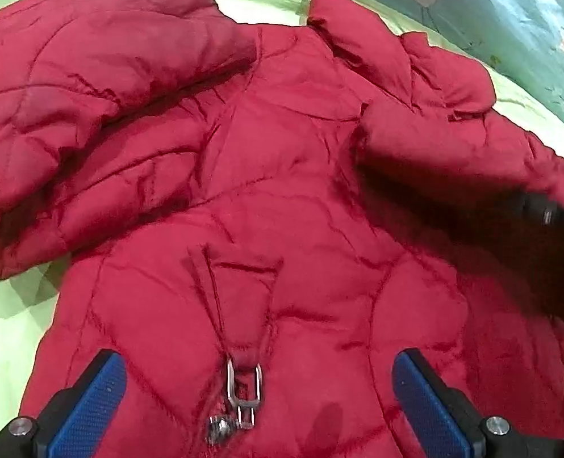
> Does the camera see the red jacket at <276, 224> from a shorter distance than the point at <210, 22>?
yep
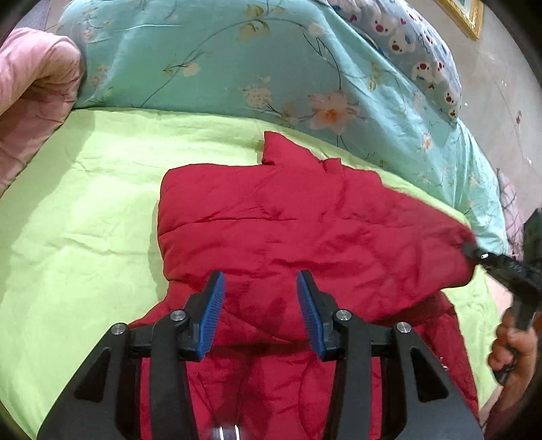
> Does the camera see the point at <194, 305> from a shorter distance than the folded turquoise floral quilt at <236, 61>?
yep
